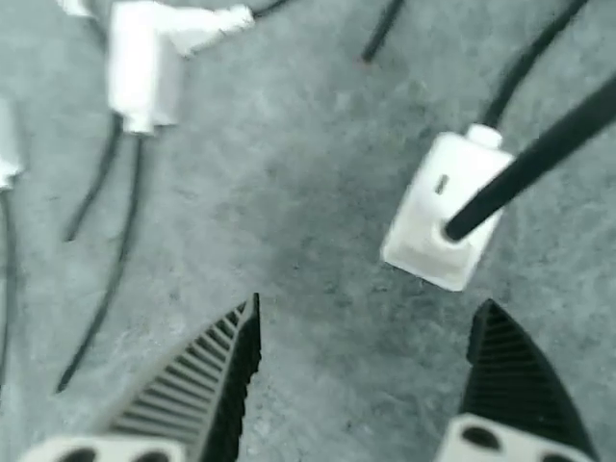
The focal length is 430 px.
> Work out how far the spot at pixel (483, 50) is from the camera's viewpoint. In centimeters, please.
16.2
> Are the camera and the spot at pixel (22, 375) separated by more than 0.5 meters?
nope
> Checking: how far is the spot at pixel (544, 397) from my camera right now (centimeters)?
8.6
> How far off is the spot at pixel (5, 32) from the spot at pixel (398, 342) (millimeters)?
278
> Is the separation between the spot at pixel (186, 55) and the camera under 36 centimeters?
yep
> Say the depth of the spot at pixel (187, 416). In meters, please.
0.084
